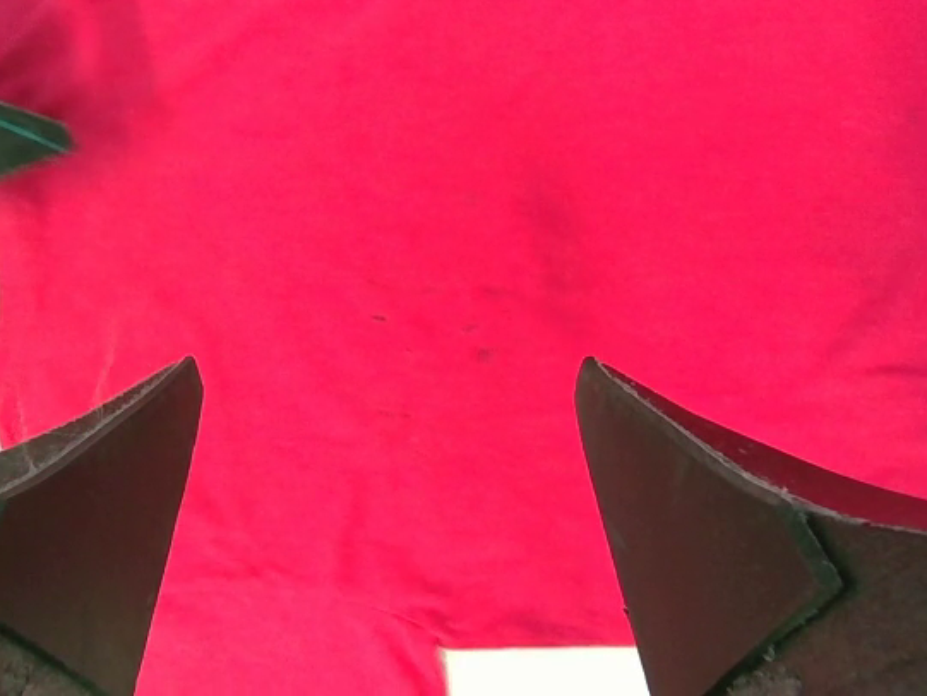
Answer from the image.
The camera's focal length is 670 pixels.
Only counting the approach direction, the crimson cloth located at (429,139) is forward of the fingertip plane by 7 inches.
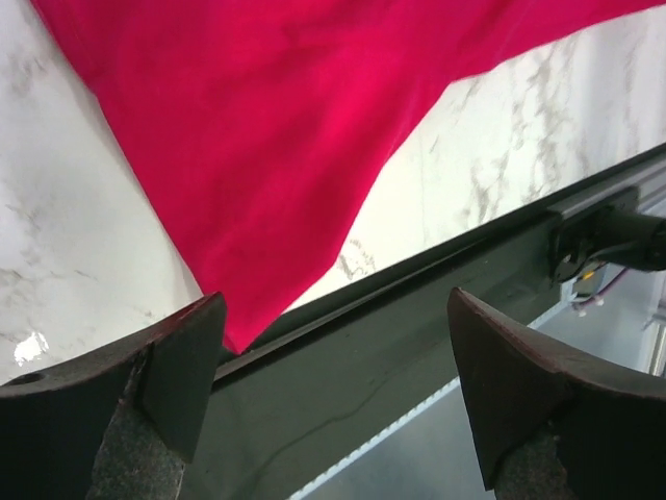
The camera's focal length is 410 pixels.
Only counting the approach direction, the crimson cloth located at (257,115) is forward of the fingertip plane by 4 inches.
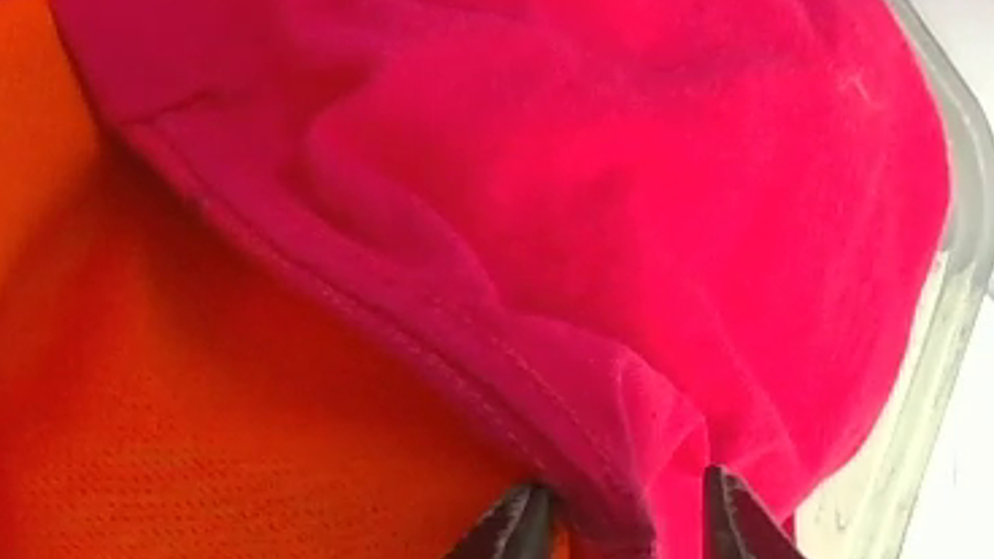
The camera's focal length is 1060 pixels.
Only counting the approach direction, the crimson cloth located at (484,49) is forward of the fingertip plane by 3 inches.
